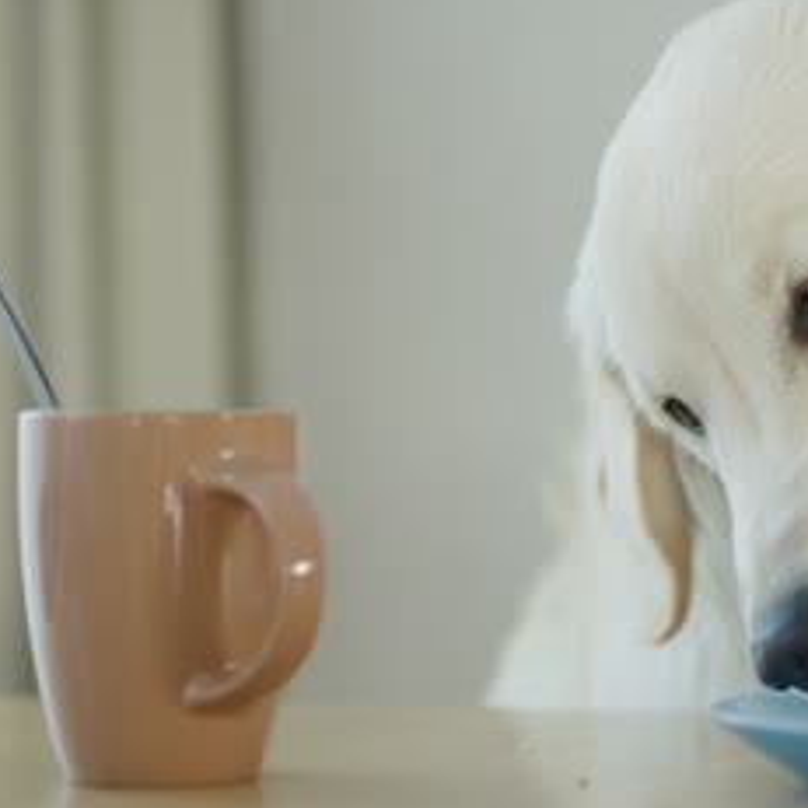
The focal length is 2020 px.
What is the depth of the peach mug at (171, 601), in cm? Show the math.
Edges: (169, 410), (169, 786)
True span ≈ 12.2 cm
Apparent span = 786 - 410 = 376 px
Depth = focal length × true span / apparent span = 2020 × 12.2 / 376 = 65.5 cm
